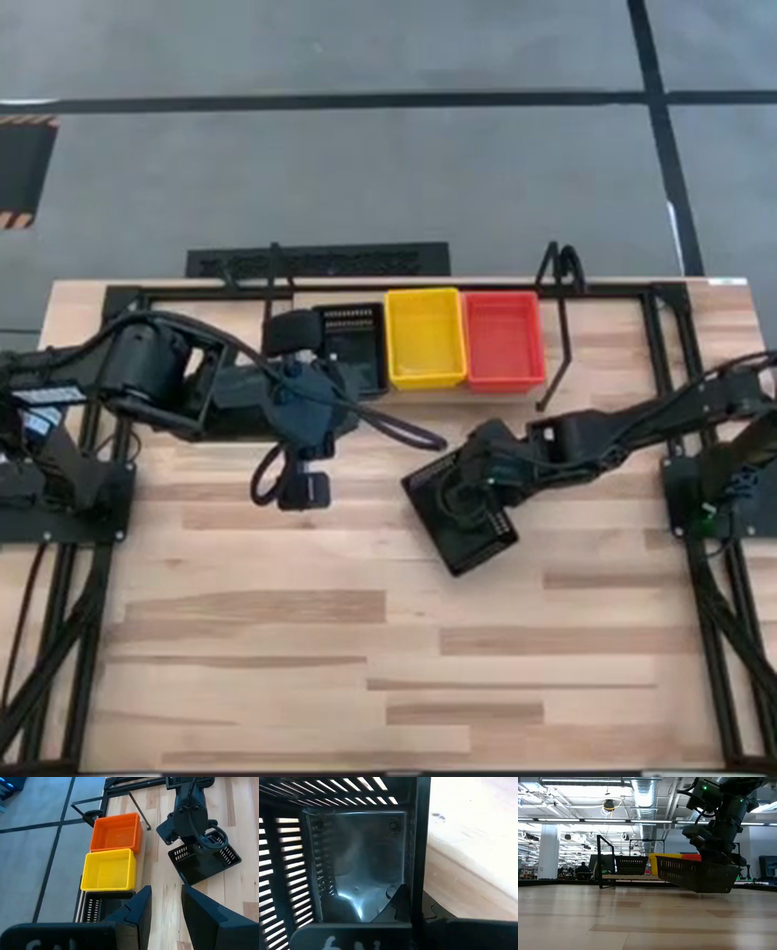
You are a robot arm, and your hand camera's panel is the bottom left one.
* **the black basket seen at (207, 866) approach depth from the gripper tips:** 0.336 meters
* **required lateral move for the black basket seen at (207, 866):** Right
